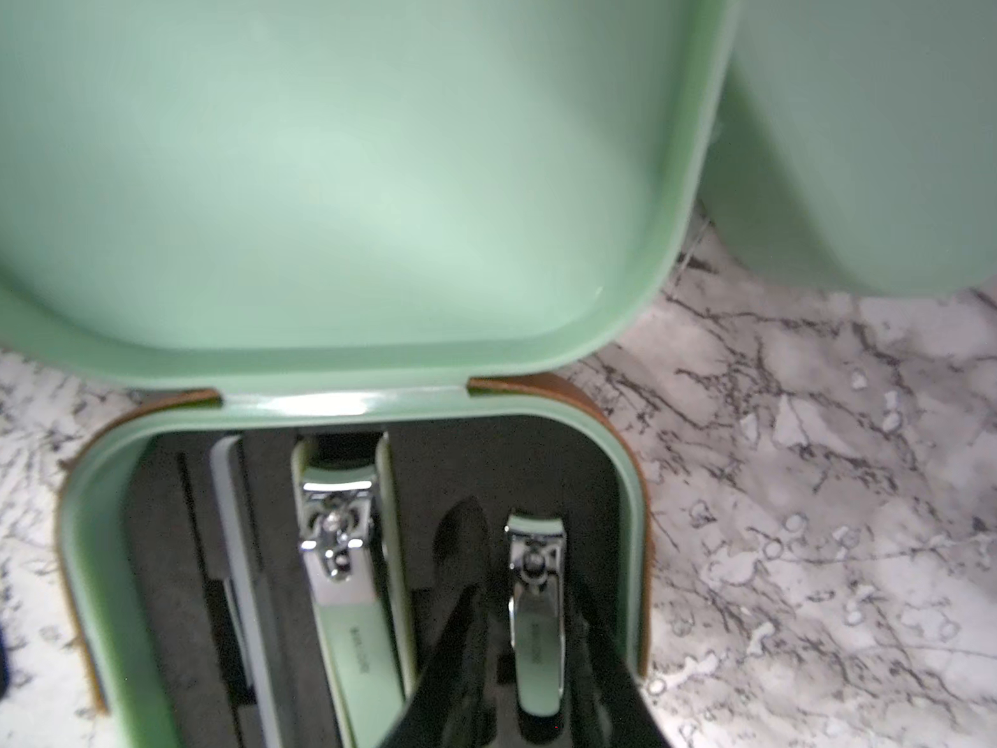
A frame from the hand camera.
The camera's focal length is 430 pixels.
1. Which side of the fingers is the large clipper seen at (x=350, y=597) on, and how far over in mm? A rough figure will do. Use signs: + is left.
37
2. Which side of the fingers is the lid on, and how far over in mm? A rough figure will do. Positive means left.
25
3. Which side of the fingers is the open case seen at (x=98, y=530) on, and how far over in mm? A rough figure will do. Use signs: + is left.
81
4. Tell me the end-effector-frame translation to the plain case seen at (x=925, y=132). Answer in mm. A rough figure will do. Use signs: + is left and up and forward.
[-62, 89, 14]
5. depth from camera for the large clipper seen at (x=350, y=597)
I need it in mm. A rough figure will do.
88
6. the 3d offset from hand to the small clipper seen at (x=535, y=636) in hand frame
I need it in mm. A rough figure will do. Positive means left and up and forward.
[-1, -5, -1]
